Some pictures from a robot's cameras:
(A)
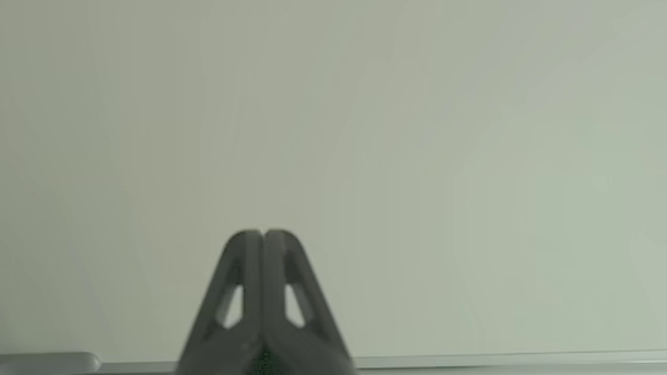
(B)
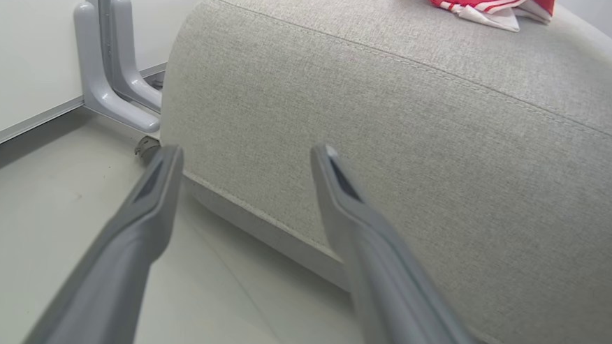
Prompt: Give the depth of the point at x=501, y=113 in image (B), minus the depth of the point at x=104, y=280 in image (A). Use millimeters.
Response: -510 millimetres

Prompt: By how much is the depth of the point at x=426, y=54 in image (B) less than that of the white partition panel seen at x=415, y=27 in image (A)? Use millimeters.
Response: 342 millimetres

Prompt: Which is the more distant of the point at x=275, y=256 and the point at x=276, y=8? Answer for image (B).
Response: The point at x=275, y=256

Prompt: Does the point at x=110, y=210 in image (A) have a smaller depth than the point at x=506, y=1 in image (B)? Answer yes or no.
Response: No

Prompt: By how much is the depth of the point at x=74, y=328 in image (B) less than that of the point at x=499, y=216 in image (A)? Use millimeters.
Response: 713 millimetres

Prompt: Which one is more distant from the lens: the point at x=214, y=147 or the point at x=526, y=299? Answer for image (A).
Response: The point at x=526, y=299

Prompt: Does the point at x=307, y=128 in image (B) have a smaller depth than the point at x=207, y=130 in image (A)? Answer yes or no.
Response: Yes

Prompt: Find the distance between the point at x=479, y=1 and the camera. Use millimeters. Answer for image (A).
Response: About 621 millimetres

